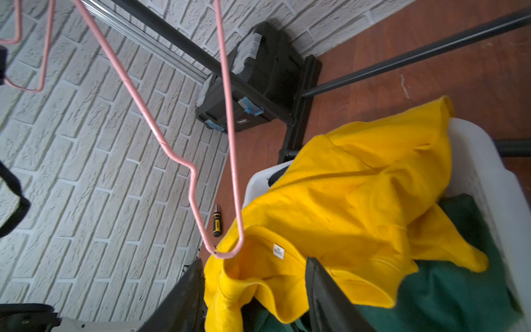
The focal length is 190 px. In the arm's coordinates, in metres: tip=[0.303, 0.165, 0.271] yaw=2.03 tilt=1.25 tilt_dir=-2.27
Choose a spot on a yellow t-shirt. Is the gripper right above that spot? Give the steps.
Yellow t-shirt: pixel (359, 187)
Spot straight below the gripper: (348, 279)
Gap right in the picture: about 0.018 m
Gap up in the picture: about 0.078 m
Picture right, in the arm's axes = (cos(yaw), sin(yaw)) = (cos(2.03), sin(2.03)) = (-0.443, 0.896)
Picture up, in the arm's axes = (-sin(yaw), cos(yaw)) = (-0.896, -0.443)
Move = gap right * picture right + gap up * picture up = 0.018 * (-0.443, 0.896) + 0.078 * (-0.896, -0.443) = (-0.078, -0.018) m
New position = tip + move = (0.303, 0.165) + (-0.078, -0.018) = (0.225, 0.147) m
Distance to move = sqrt((-0.078)^2 + (-0.018)^2) = 0.080 m
Lined up (within 0.02 m)? 0.080 >= 0.02, so no
